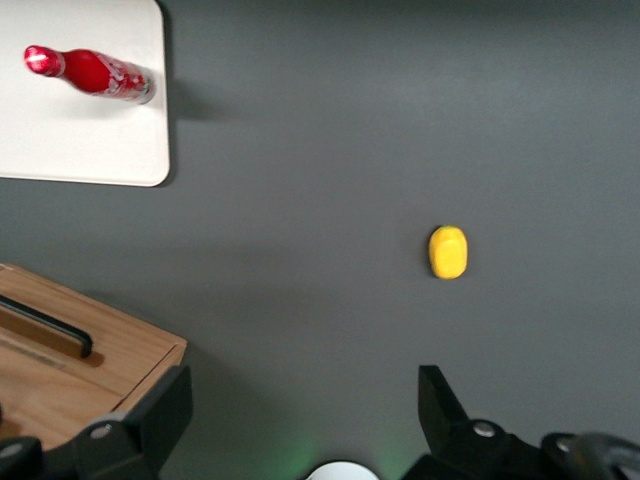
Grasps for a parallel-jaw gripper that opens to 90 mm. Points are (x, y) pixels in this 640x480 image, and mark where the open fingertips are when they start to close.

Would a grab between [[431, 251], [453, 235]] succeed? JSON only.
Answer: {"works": false, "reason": "too_narrow"}

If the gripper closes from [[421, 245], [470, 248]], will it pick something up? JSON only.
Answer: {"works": true}

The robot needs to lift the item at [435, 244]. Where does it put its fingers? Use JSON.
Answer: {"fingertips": [[421, 250], [469, 248]]}

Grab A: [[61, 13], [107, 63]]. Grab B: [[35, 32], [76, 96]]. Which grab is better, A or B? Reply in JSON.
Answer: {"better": "B", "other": "misses"}

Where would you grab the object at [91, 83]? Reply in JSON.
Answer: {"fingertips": [[64, 91], [67, 42]]}

